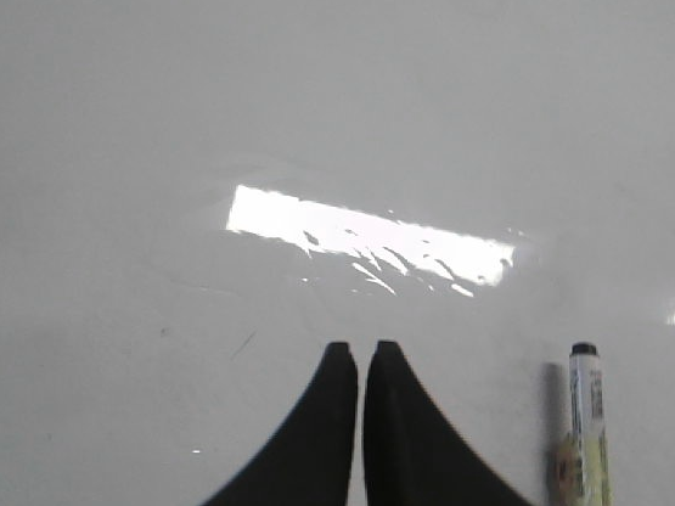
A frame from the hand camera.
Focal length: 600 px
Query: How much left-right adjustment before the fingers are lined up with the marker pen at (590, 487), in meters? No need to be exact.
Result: 0.11 m right
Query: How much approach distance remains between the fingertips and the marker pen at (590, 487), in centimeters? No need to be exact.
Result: 13 cm
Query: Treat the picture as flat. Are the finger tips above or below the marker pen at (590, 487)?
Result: above
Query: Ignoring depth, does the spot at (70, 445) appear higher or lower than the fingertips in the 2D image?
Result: lower
